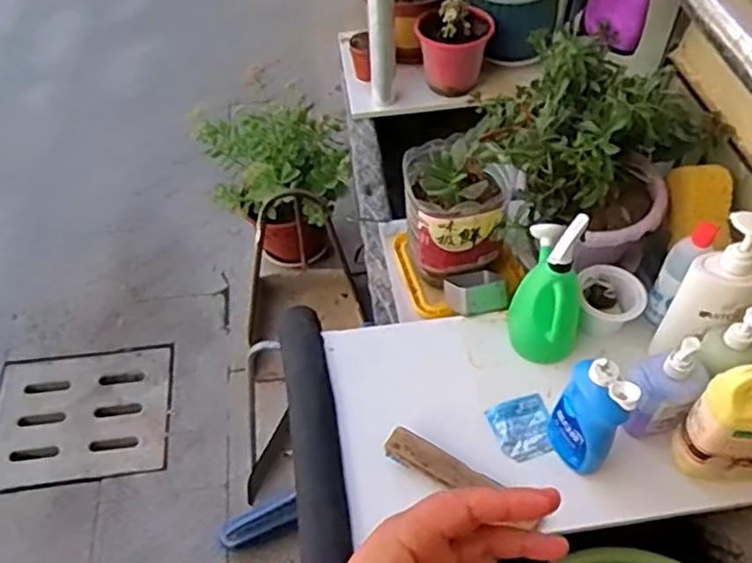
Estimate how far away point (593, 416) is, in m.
0.806
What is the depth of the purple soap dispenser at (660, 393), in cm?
85.8
